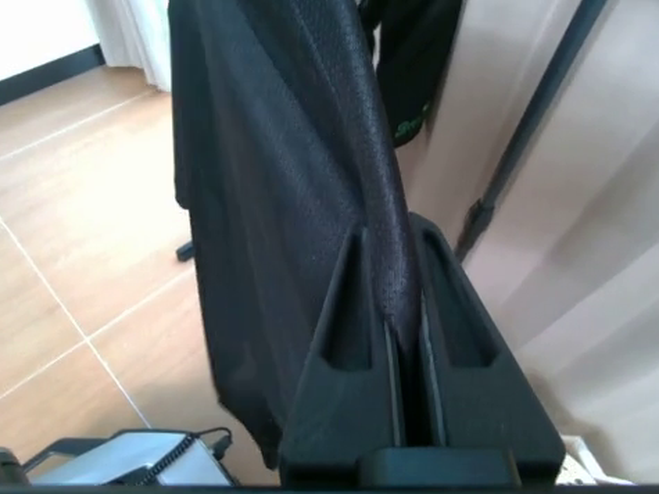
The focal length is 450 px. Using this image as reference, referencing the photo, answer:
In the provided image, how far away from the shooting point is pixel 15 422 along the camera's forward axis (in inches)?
43.39

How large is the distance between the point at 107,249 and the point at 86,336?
28.7 cm

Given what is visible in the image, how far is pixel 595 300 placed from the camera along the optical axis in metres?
0.83

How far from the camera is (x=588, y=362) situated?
941mm

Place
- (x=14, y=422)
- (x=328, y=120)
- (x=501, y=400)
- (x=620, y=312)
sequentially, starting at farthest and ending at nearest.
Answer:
(x=14, y=422), (x=620, y=312), (x=328, y=120), (x=501, y=400)

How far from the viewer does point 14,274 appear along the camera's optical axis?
1.32 m

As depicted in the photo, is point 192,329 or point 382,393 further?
point 192,329

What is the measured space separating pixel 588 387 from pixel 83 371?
1.24 m

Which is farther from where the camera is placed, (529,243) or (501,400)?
(529,243)

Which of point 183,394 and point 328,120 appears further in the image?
point 183,394

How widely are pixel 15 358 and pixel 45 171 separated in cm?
64.9

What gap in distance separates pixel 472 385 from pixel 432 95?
83.1 cm

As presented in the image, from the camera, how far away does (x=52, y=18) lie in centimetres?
163.5

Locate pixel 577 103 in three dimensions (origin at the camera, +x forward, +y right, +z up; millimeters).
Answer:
(638, 369, 213)

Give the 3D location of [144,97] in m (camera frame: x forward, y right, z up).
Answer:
(1.763, -0.702, 0.571)

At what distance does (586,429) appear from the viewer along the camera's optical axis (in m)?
1.09

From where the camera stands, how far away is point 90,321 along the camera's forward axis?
1.27m

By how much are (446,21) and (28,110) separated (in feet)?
5.26

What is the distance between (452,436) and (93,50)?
6.906 ft

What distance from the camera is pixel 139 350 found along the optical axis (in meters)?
1.24

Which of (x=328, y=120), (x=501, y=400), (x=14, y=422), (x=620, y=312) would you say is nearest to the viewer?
(x=501, y=400)

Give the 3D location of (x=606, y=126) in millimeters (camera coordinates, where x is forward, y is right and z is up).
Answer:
(634, 412, 178)

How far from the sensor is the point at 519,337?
3.554 feet
